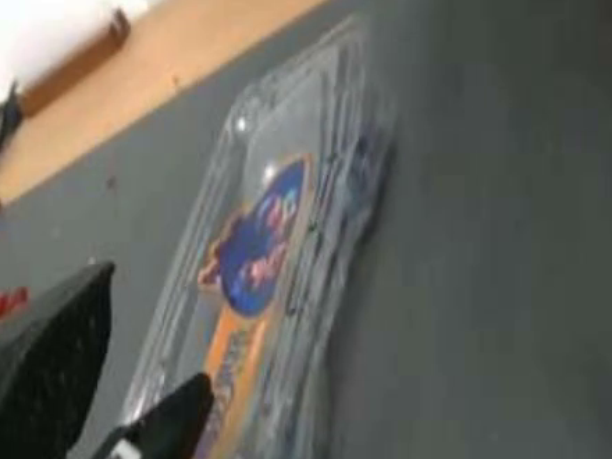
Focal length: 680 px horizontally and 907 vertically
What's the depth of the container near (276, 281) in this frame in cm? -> roughly 29.5cm
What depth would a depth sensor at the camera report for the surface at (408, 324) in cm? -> roughly 27.9cm
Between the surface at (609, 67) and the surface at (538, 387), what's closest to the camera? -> the surface at (538, 387)
